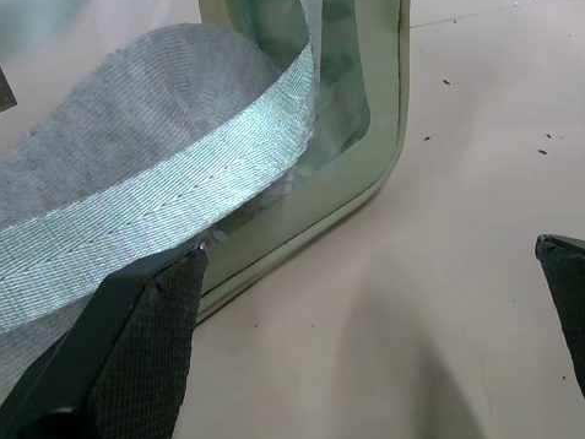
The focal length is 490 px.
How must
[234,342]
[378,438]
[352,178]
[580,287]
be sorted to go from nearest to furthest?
[580,287] → [378,438] → [234,342] → [352,178]

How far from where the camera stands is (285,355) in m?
0.144

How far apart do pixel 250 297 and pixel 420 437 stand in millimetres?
69

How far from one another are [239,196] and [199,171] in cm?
1.3

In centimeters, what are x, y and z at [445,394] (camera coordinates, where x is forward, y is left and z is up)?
(12.7, -4.1, -4.7)

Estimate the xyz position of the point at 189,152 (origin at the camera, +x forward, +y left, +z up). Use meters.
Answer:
(0.133, 0.027, 0.018)

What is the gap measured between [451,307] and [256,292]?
0.208ft

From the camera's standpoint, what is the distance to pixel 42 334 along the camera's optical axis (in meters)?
0.126

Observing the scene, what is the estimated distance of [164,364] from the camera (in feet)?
0.257

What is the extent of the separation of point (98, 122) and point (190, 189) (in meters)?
0.031

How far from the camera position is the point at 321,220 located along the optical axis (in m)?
0.177

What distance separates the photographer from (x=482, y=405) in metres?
0.123

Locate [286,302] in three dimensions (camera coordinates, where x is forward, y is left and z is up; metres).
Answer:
(0.160, 0.002, -0.027)

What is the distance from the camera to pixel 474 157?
0.209m

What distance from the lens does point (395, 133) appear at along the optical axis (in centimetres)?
18.9

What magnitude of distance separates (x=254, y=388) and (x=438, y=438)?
51 mm

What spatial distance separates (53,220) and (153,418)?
0.067 m

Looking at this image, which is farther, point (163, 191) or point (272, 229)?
point (272, 229)

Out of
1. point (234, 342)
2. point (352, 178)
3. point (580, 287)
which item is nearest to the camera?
point (580, 287)

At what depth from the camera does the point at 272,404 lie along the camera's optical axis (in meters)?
0.131

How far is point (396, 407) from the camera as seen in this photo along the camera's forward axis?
4.96 inches

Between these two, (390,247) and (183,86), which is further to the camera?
(390,247)

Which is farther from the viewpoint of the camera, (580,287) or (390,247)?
(390,247)
